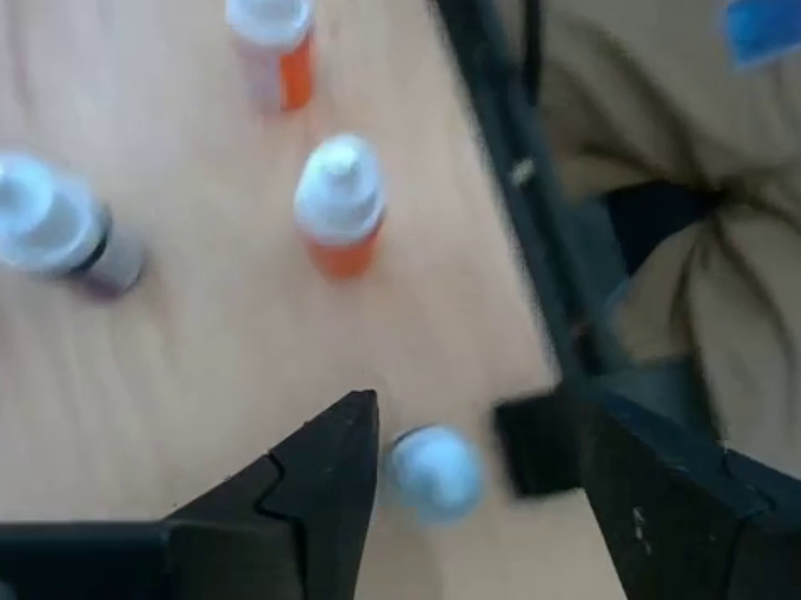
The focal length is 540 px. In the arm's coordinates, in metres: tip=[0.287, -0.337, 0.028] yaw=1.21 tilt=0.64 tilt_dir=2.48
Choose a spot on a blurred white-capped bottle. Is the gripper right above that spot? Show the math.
Blurred white-capped bottle: pixel (434, 470)
Where the gripper would land: (438, 409)
Error right in the picture ≈ -0.007 m
Error up in the picture ≈ -0.013 m
Picture right, in the arm's axes = (cos(yaw), sin(yaw)) = (cos(1.21), sin(1.21)) = (0.353, 0.936)
Picture up, in the arm's axes = (-sin(yaw), cos(yaw)) = (-0.936, 0.353)
Move = error right × picture right + error up × picture up = -0.007 × (0.353, 0.936) + (-0.013) × (-0.936, 0.353) = (0.010, -0.011) m
Goal = tip + move = (0.287, -0.337) + (0.010, -0.011) = (0.297, -0.348) m
Distance to move = √(0.010² + (-0.011)²) = 0.015 m
Lined up (within 0.02 m)? 0.015 < 0.02, so yes
